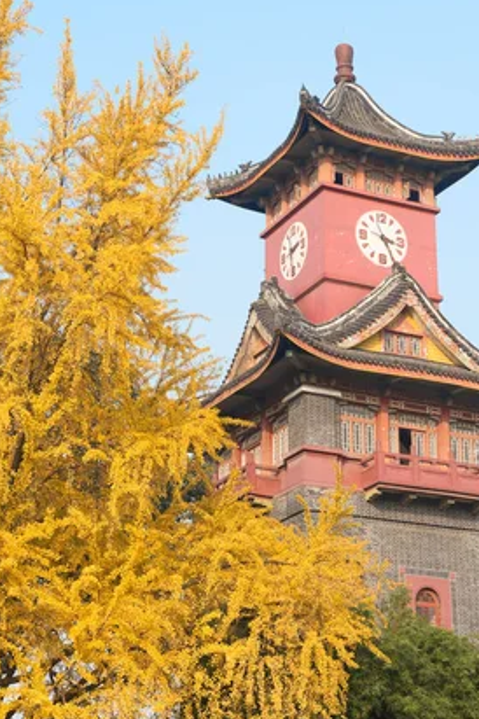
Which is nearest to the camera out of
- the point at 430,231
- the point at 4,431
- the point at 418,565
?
the point at 4,431

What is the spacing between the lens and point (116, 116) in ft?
34.7

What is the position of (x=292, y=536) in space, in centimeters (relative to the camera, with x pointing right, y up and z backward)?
(49, -162, -1064)

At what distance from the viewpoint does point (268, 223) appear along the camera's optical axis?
103 feet

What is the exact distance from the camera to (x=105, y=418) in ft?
32.9

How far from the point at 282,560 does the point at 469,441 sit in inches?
655

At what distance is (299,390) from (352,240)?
18.9 feet

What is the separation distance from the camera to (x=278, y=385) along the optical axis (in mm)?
25792

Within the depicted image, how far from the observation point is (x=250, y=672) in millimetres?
9295

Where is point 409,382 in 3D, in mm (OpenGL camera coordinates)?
(3722, -496, -25353)

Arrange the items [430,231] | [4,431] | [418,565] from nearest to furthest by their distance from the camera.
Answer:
[4,431] → [418,565] → [430,231]

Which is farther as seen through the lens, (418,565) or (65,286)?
(418,565)

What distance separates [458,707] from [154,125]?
33.9 ft

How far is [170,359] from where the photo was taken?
1052 centimetres

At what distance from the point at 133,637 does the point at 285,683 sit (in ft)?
6.36

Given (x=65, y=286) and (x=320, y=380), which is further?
(x=320, y=380)

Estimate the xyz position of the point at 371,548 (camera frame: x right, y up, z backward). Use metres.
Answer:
(2.68, -3.84, -23.57)

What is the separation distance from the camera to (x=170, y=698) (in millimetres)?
8850

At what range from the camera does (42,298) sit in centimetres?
997

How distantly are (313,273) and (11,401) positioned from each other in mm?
20165

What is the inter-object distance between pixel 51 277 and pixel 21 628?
2.88 meters

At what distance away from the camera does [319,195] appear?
94.7 feet

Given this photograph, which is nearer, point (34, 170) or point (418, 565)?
point (34, 170)
